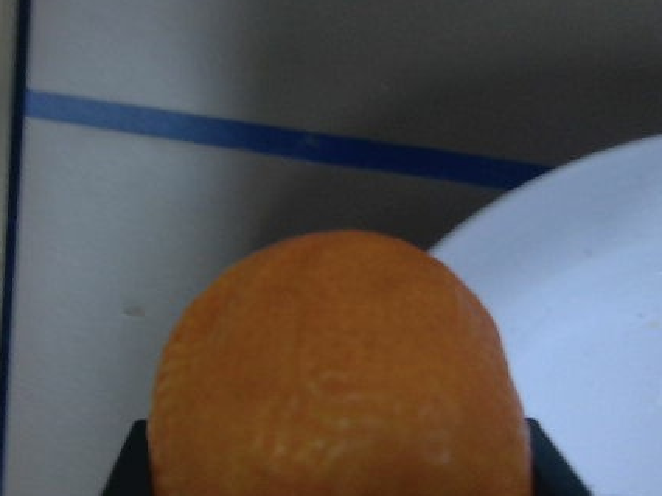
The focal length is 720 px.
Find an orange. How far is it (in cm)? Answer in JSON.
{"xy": [336, 423], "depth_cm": 10.5}
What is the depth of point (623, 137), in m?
0.22
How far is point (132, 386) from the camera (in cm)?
27.0
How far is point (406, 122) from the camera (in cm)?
22.8
